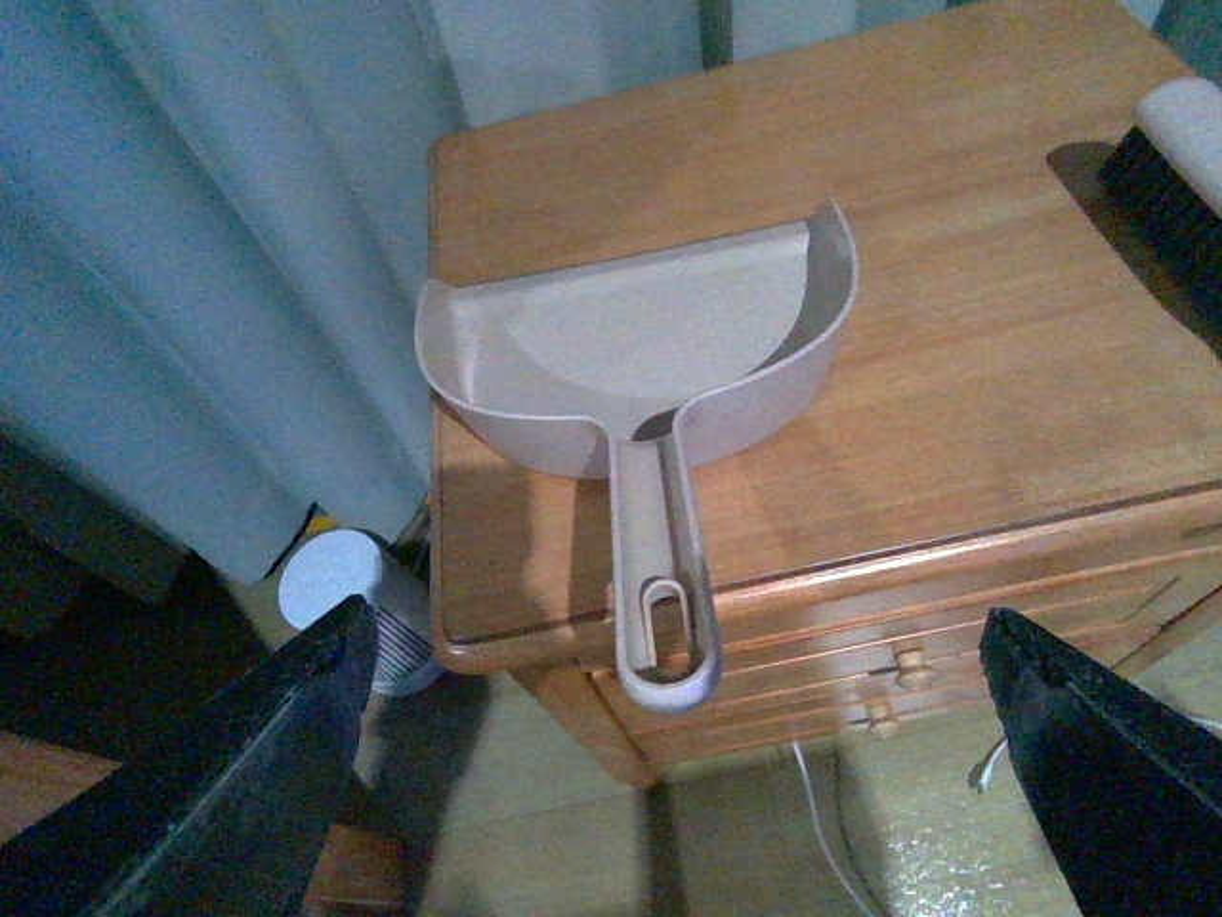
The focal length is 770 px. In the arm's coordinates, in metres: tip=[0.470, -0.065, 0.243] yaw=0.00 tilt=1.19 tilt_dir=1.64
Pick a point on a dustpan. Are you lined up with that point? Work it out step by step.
Dustpan: pixel (642, 354)
Where the gripper would land, going straight down: (725, 899)
Error right in the picture ≈ -0.023 m
Error up in the picture ≈ 0.258 m
Picture right, in the arm's axes = (cos(yaw), sin(yaw)) = (cos(0.00), sin(0.00)) = (1.000, 0.000)
Picture up, in the arm's axes = (-sin(yaw), cos(yaw)) = (0.000, 1.000)
Move = error right * picture right + error up * picture up = -0.023 * (1.000, 0.000) + 0.258 * (0.000, 1.000) = (-0.023, 0.258) m
Goal = tip + move = (0.470, -0.065) + (-0.023, 0.258) = (0.447, 0.193) m
Distance to move = sqrt((-0.023)^2 + 0.258^2) = 0.259 m
Lined up (within 0.02 m)? 0.259 >= 0.02, so no
